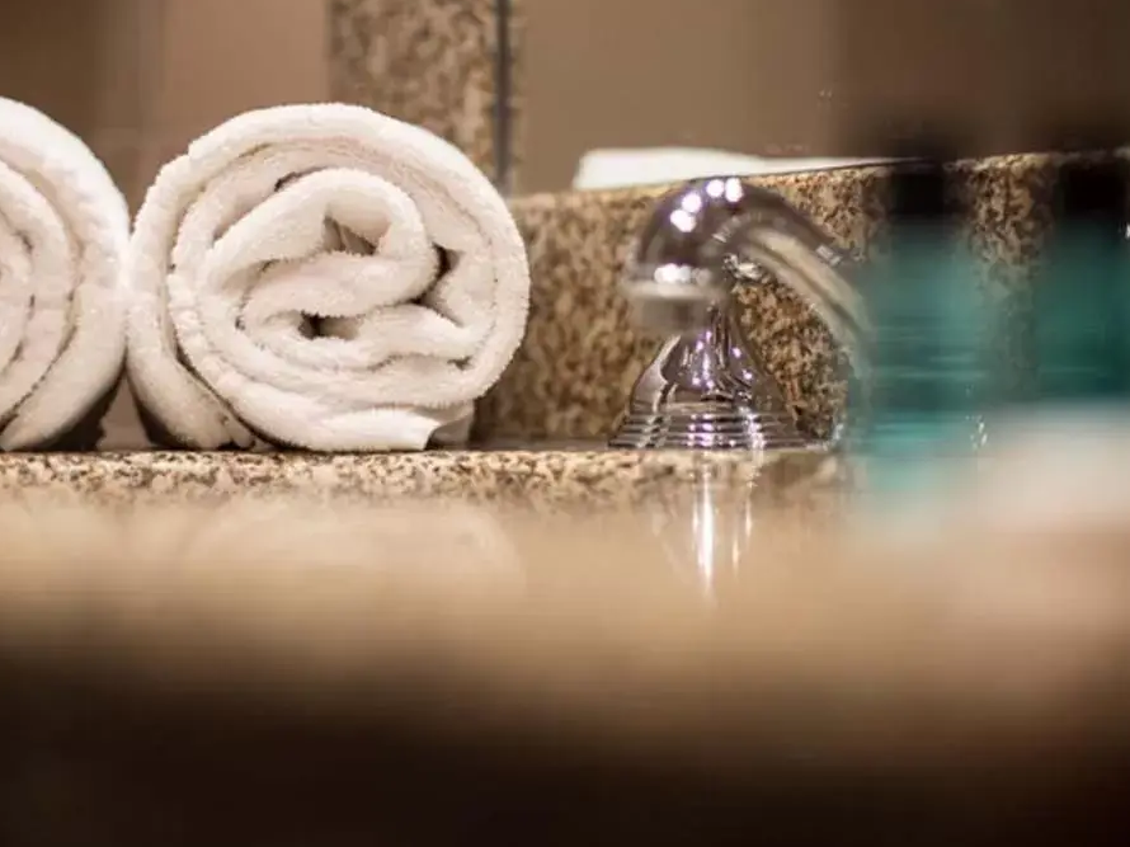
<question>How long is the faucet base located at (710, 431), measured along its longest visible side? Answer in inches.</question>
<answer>Somewhere around 2 in.</answer>
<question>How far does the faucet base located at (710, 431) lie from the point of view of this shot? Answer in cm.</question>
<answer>76 cm, roughly.</answer>
